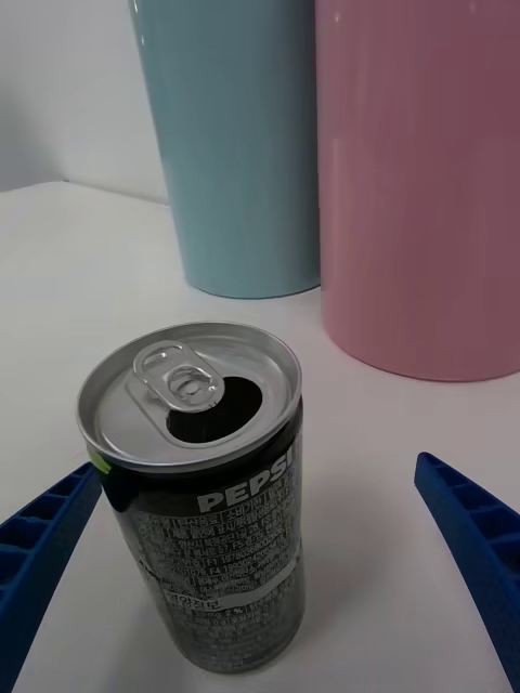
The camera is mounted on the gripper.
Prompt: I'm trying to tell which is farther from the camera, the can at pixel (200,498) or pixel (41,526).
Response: pixel (41,526)

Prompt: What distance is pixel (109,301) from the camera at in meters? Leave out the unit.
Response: 0.372

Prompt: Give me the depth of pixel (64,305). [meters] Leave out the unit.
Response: 0.371

